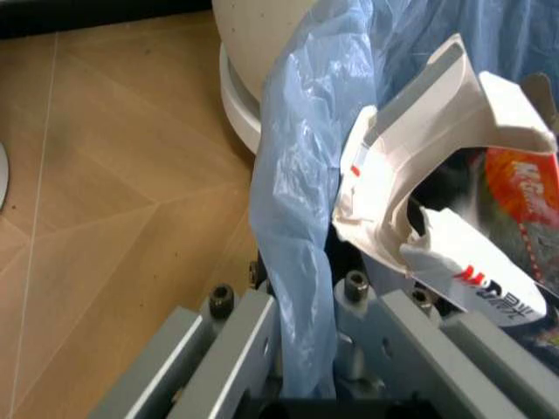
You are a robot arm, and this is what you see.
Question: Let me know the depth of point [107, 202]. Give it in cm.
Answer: 50.7

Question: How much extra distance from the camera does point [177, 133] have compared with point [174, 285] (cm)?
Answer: 12.9

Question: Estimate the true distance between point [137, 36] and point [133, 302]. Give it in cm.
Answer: 52.1

